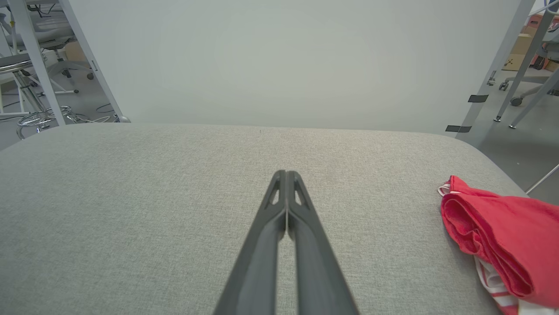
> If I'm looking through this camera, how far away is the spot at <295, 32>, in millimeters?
537 millimeters.
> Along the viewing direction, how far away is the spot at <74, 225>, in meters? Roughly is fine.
0.27 meters.
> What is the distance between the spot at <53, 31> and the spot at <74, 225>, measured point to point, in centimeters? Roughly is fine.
271 centimeters.
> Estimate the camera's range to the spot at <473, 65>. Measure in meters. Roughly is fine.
0.50 meters.
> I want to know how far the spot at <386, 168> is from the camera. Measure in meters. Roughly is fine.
0.35 meters.
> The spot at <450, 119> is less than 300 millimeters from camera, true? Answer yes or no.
No.
